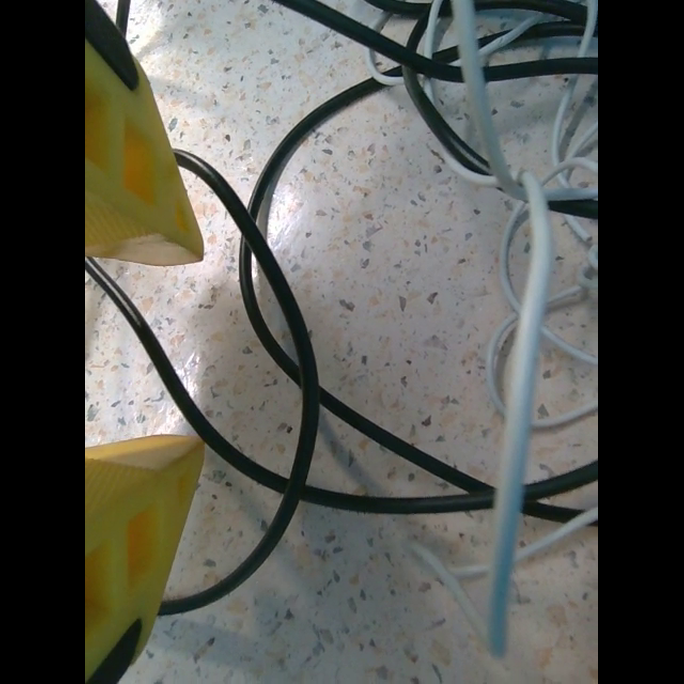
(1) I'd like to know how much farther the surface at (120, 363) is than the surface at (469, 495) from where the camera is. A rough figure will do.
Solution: 26 mm
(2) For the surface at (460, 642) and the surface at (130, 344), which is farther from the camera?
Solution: the surface at (130, 344)
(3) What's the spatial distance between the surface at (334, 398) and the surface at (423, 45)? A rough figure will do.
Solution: 103 mm
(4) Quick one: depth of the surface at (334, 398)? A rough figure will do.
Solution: 104 mm
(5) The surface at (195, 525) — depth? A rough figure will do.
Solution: 105 mm
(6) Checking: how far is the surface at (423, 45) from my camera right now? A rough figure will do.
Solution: 118 mm
